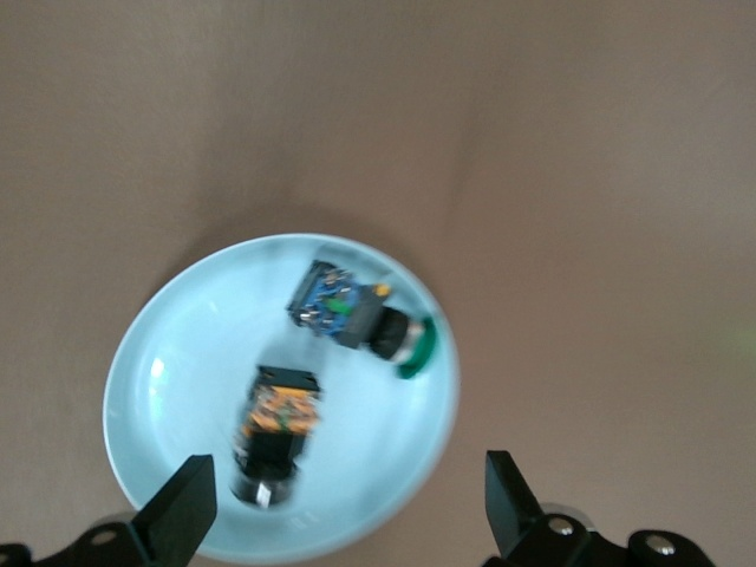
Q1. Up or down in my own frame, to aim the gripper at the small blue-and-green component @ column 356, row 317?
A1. up

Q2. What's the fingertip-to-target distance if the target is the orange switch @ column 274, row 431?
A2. 0.090 meters

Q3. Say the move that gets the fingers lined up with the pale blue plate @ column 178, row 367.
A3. left 0.094 meters, then up 0.015 meters

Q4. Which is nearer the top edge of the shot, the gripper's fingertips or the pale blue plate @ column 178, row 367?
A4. the pale blue plate @ column 178, row 367

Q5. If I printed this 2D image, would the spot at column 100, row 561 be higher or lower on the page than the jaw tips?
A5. lower

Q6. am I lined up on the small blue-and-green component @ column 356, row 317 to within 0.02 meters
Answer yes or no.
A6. no

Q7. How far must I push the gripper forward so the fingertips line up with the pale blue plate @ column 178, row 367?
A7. 0.071 meters

